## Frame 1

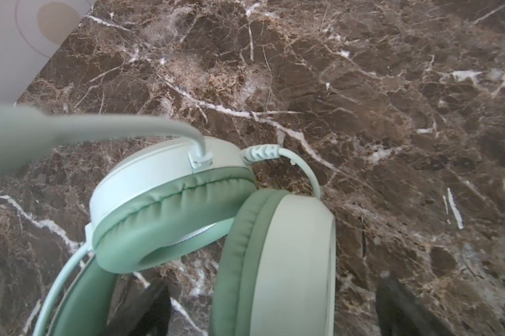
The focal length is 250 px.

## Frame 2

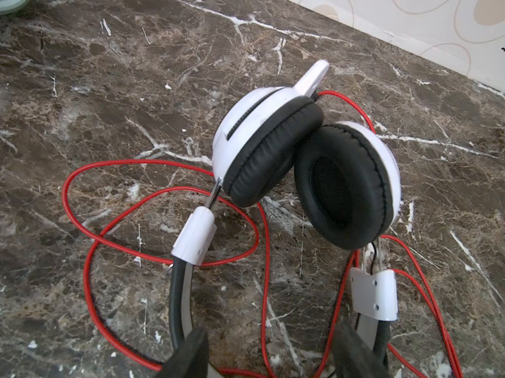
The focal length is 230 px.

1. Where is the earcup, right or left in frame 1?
left
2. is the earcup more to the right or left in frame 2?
right
